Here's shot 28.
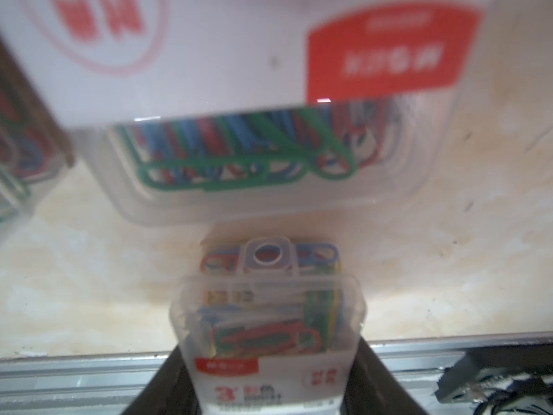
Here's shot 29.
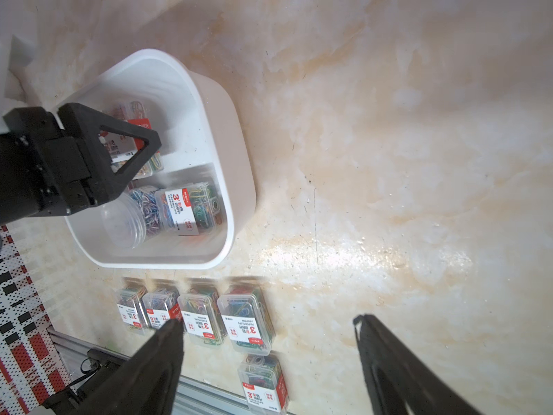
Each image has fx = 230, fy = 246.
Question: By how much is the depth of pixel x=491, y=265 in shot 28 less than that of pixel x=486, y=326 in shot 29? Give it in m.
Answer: 0.091

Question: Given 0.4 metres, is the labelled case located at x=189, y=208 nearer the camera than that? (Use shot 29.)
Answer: yep

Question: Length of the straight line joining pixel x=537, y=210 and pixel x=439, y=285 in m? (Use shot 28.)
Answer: 0.042

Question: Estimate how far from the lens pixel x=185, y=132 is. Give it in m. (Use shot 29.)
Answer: 0.245

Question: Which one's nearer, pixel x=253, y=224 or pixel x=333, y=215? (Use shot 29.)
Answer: pixel x=333, y=215

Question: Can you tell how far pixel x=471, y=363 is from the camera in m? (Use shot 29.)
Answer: 0.203

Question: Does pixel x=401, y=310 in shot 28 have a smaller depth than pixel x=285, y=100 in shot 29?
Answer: yep

